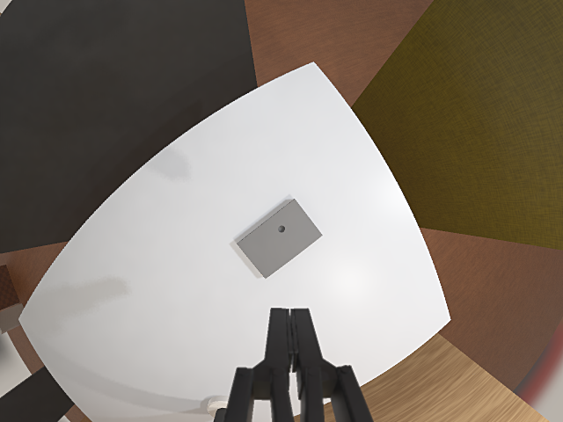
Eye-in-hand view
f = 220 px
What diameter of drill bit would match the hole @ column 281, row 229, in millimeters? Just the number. 10
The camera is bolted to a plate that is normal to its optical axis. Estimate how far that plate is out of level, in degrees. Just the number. 2
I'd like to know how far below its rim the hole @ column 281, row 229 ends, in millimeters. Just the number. 6
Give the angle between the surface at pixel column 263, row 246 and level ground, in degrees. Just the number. 0
